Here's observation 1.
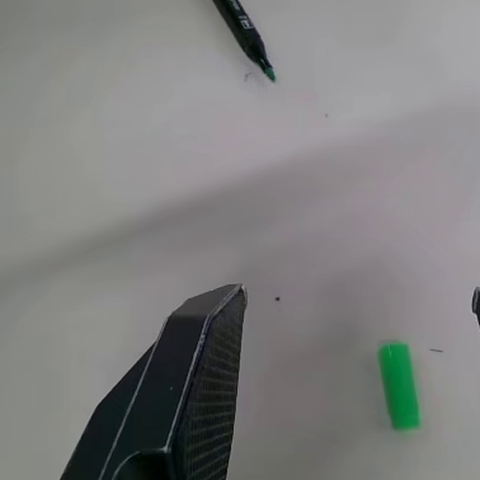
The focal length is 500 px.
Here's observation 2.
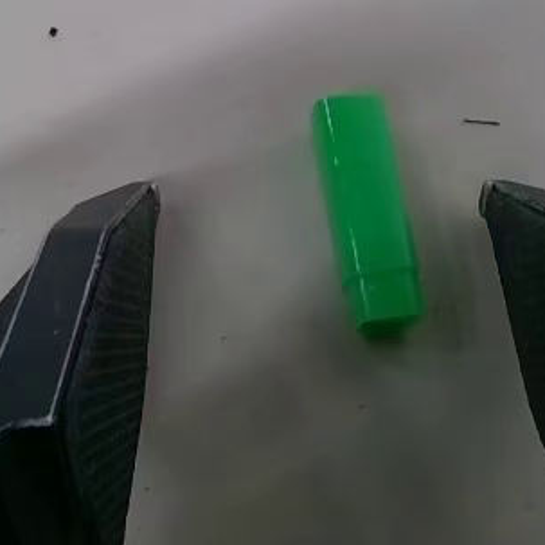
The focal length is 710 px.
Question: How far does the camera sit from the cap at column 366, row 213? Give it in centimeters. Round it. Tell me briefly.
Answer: The distance from the camera to the cap at column 366, row 213 is 10 cm.

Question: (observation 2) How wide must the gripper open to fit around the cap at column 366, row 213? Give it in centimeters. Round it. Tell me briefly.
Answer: To fit around the cap at column 366, row 213, the fingers should spread 1 cm.

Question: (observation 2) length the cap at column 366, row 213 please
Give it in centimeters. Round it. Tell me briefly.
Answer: A ruler laid along the cap at column 366, row 213 would read about 4 cm.

